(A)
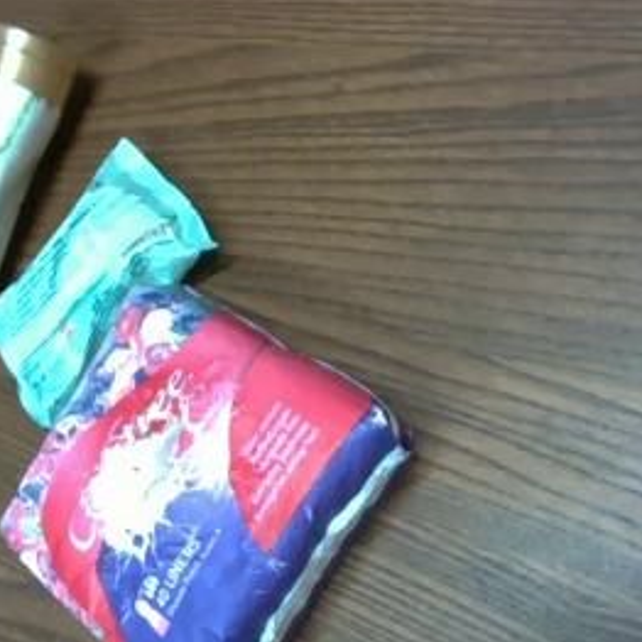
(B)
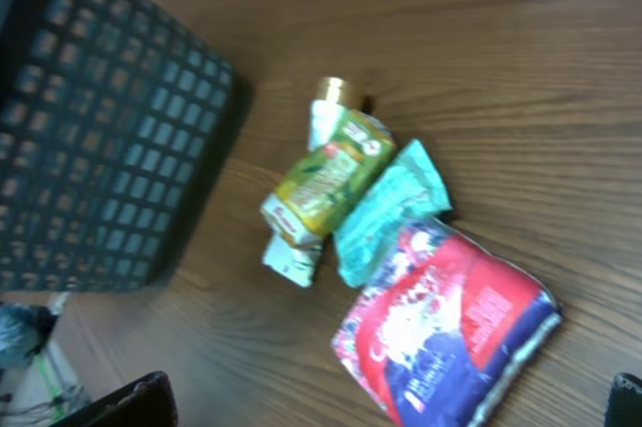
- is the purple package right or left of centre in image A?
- Left.
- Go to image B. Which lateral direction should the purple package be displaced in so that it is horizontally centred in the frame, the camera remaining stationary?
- Left.
